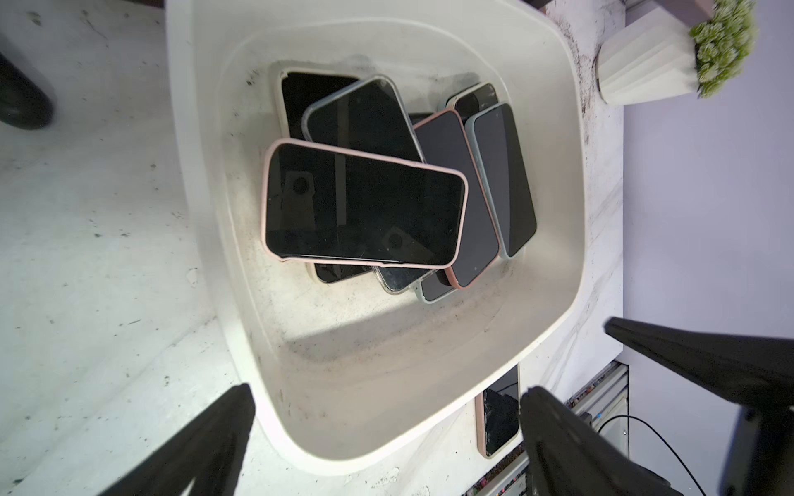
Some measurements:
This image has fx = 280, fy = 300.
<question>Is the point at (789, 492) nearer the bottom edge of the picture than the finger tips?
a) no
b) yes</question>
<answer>b</answer>
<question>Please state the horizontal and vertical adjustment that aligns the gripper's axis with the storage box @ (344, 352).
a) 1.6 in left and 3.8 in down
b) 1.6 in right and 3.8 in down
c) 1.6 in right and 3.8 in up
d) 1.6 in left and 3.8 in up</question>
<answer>a</answer>
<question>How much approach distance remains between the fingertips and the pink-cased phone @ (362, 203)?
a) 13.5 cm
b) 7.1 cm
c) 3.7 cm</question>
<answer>a</answer>
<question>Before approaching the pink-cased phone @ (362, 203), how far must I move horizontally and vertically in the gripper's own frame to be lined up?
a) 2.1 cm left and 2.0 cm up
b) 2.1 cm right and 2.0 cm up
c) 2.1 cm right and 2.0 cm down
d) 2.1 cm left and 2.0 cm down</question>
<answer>a</answer>
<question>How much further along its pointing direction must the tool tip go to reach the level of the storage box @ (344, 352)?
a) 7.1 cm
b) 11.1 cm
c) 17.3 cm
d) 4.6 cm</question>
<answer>b</answer>
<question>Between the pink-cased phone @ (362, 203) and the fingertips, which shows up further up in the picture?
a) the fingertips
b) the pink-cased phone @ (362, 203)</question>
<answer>b</answer>
